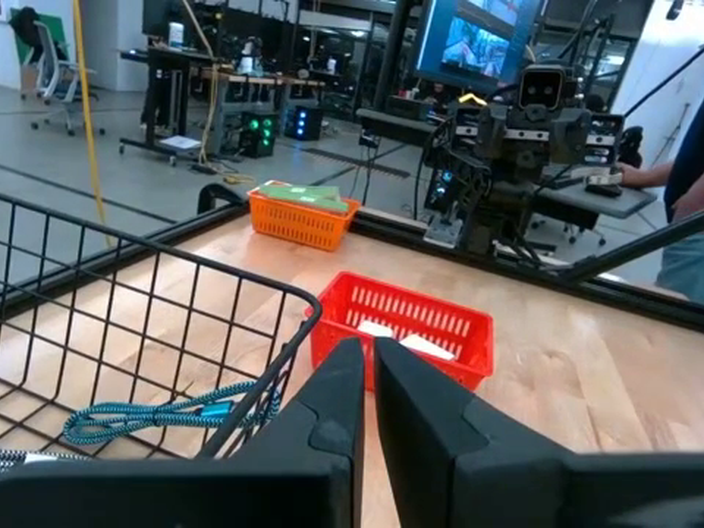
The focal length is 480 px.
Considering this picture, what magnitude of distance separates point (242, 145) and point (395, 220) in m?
4.27

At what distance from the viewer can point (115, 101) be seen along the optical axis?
5.00m

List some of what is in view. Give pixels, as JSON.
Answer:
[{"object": "teal cable", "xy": [165, 415]}]

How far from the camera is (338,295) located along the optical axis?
468 millimetres

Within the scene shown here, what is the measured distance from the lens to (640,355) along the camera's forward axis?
22.83 inches

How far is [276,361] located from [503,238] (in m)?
0.62

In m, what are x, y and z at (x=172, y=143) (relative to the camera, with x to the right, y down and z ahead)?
(-1.640, -1.103, 4.227)

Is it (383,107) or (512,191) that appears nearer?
(512,191)

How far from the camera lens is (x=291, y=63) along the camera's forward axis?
4510 millimetres

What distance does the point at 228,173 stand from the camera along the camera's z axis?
13.385ft

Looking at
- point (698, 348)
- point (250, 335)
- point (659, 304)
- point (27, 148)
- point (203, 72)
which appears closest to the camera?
point (250, 335)

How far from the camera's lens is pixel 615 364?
54.5 cm

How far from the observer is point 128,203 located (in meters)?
3.10

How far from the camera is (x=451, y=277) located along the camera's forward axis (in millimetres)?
687

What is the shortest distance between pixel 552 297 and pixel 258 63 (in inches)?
163.28

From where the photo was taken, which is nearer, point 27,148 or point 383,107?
point 383,107

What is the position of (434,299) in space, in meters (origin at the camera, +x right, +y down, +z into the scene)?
(0.078, 0.034, 0.459)

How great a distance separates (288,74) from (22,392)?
15.368 feet
